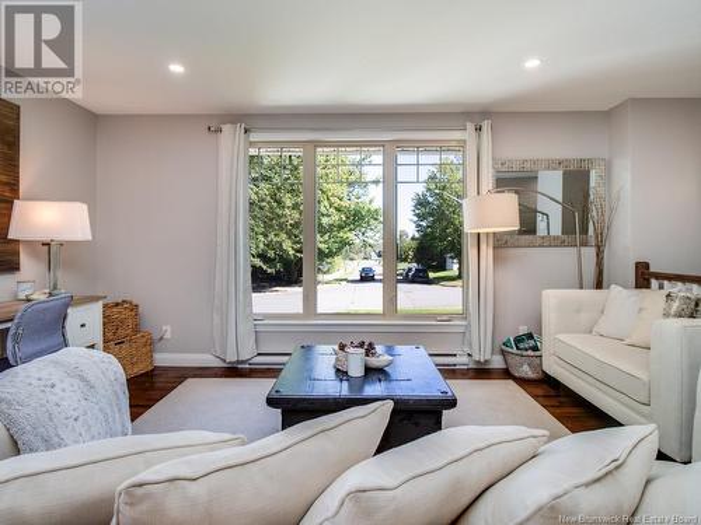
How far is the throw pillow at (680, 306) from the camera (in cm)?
252.0
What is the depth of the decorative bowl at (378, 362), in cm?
223.2
